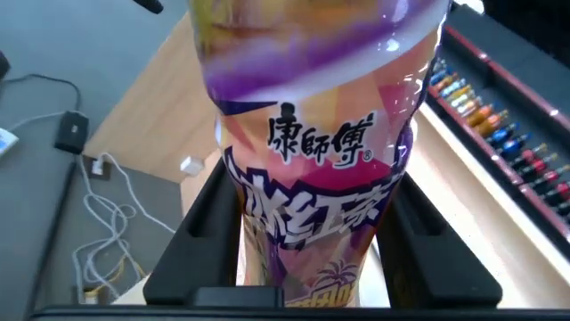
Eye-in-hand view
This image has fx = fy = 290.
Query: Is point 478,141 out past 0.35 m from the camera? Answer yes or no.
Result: Yes.
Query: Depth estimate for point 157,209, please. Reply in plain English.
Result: It's roughly 1.354 m from the lens.
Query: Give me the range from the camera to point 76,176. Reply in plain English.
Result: Maybe 1.193 m.
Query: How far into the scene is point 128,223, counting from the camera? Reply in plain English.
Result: That's 1.228 m.
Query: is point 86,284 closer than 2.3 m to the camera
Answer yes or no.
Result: Yes.
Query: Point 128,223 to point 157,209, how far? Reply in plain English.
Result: roughly 0.148 m
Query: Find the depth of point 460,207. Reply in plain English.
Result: 0.702 m, roughly.
